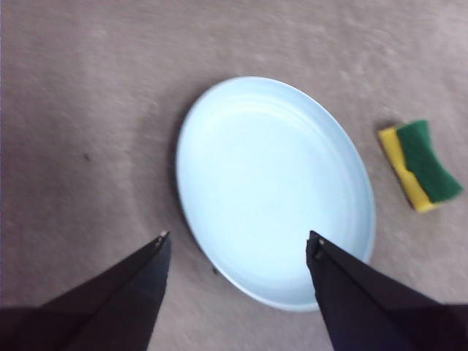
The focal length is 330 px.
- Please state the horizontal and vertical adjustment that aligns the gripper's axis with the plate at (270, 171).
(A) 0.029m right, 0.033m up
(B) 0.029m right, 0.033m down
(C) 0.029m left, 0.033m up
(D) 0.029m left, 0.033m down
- (B)
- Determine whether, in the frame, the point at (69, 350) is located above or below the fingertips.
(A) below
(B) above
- (A)
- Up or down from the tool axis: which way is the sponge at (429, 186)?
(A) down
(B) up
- (A)
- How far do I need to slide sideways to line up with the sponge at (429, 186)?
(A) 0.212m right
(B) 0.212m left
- (A)
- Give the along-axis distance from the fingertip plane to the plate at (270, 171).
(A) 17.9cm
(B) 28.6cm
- (A)
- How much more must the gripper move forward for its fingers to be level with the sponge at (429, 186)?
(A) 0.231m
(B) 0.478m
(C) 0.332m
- (A)
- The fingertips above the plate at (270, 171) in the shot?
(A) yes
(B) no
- (B)
